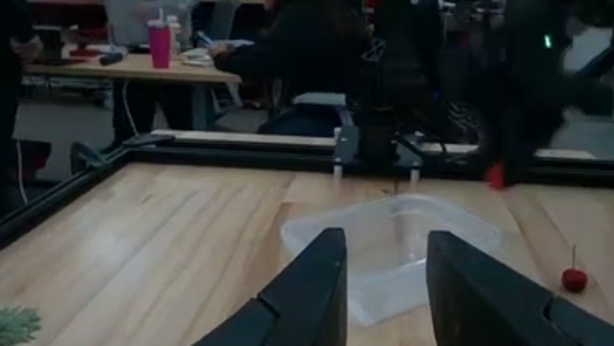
Input: Find the distance between the spot at pixel 551,12 and the camera. Tell me briefly.
Output: Depth: 17.1 inches.
Input: In terms of distance from the camera, does the spot at pixel 2,17 exceed the spot at pixel 234,345?
Output: yes
Input: At what distance from the camera does the spot at pixel 535,105 appear? Answer in a sentence.
Output: It's about 17.1 inches away.
Input: Say the depth of the spot at pixel 161,315. Tell me briefly.
Output: 17.2 inches from the camera.
Input: Quick one: depth of the spot at pixel 384,333? Answer in a sentence.
Output: I'd estimate 16.4 inches.
Input: For the log: distance between the spot at pixel 2,17 and the spot at pixel 535,105? Answer in a sentence.
Output: The distance is about 50.6 inches.
